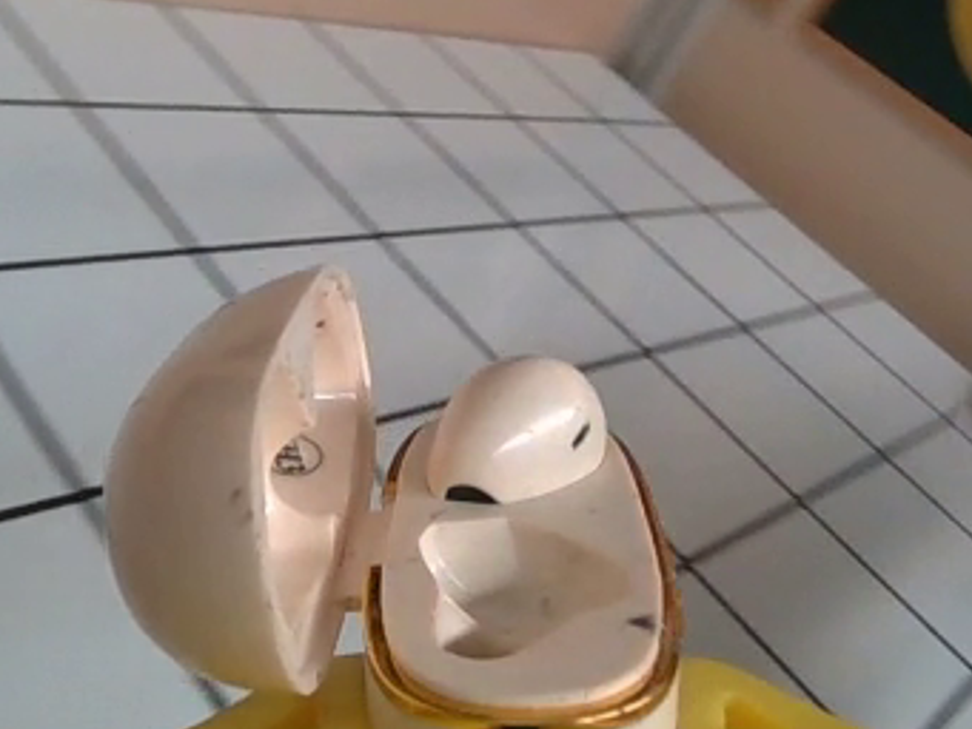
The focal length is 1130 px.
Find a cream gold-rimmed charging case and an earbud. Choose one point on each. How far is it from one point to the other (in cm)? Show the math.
Cream gold-rimmed charging case: at (523, 622), depth ≈ 8.2 cm
Earbud: at (523, 431), depth ≈ 9.5 cm
Offset across the image ≈ 1.3 cm
Depth offset = 9.5 − 8.2 = 1.3 cm
Total distance = √(offset across the image² + depth offset²) = √(1.3² + 1.3²) = 1.8 cm
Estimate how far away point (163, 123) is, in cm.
50.3
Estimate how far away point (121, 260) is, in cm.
41.2
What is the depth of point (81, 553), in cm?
30.4
